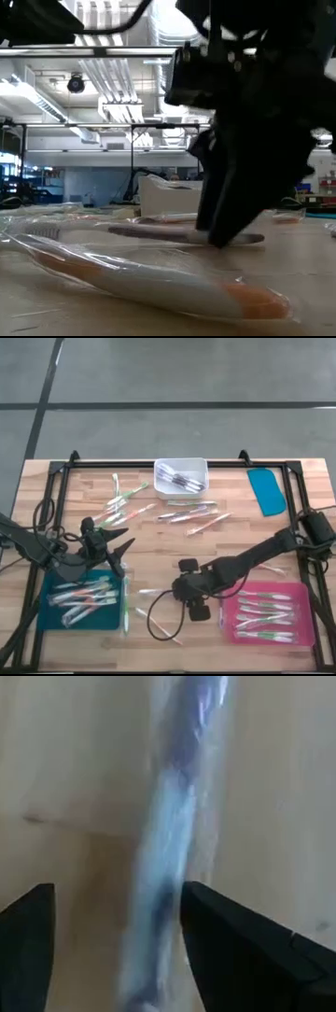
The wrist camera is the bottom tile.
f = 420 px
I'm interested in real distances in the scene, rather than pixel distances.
Straight-line distance, the point at (231,835) to the point at (85,752): 4.7 centimeters.
The distance from the camera to the wrapped toothbrush at (173,849) is 11.7 centimeters.
The estimated distance from the wrapped toothbrush at (173,849) to the point at (233,893) is 2.1 centimeters.
